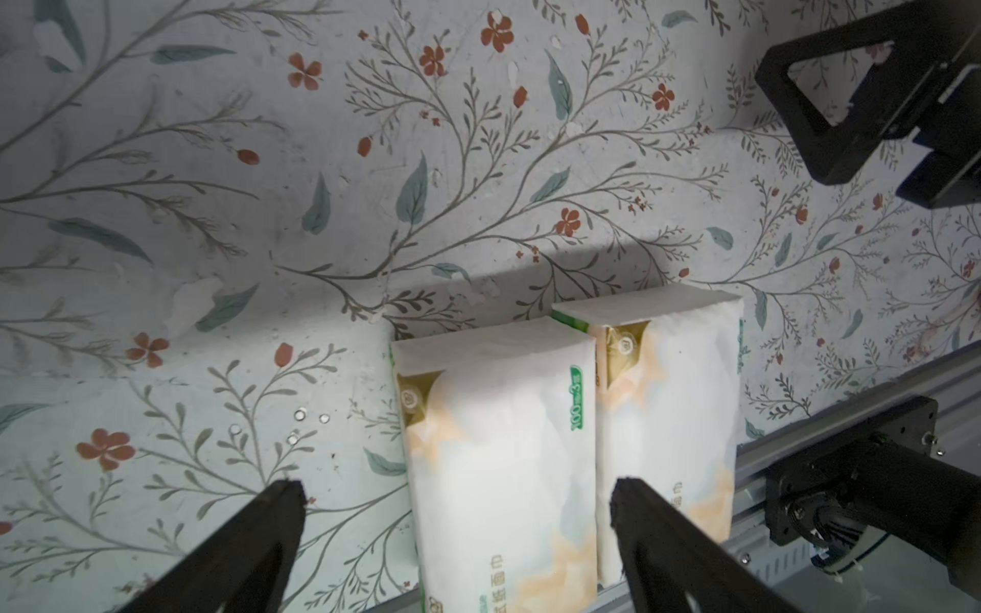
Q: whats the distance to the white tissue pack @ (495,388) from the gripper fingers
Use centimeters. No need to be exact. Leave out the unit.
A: 5
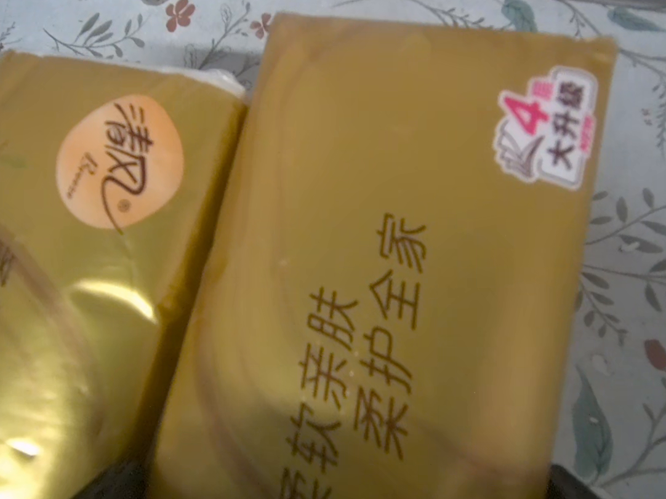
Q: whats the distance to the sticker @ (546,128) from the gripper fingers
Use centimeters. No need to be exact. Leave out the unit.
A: 9
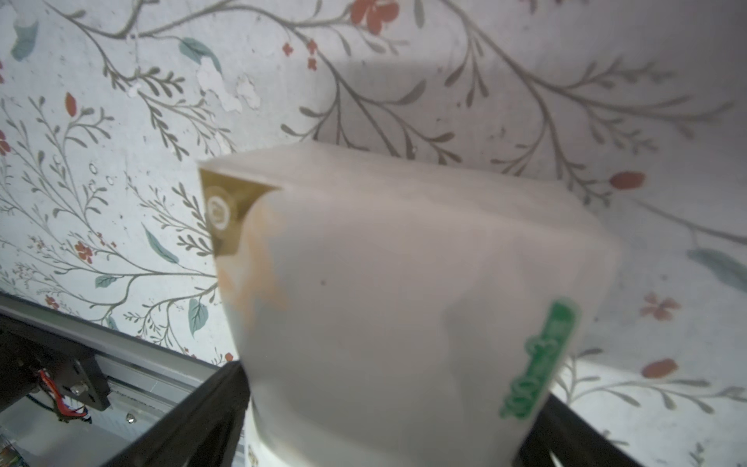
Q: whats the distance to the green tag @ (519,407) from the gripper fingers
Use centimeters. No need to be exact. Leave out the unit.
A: 5
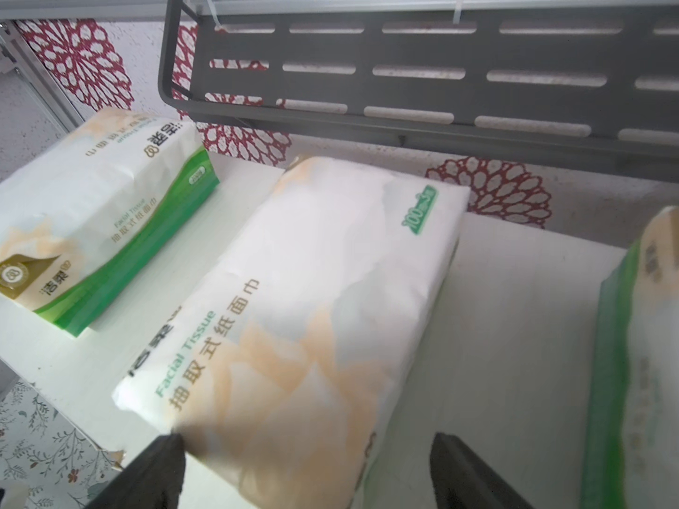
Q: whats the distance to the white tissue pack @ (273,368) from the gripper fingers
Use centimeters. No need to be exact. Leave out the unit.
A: 3
